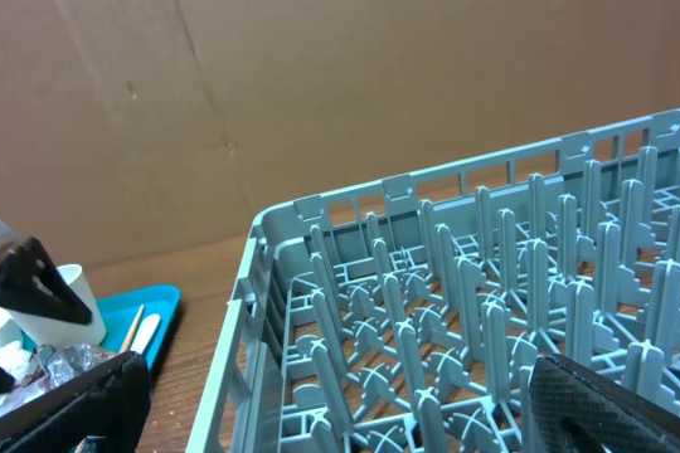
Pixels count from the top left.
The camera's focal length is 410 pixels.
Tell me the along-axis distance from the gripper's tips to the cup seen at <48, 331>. ~24.7 cm
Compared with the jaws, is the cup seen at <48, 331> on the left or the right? left
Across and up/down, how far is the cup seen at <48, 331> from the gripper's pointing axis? 29.1 cm left and 19.2 cm down
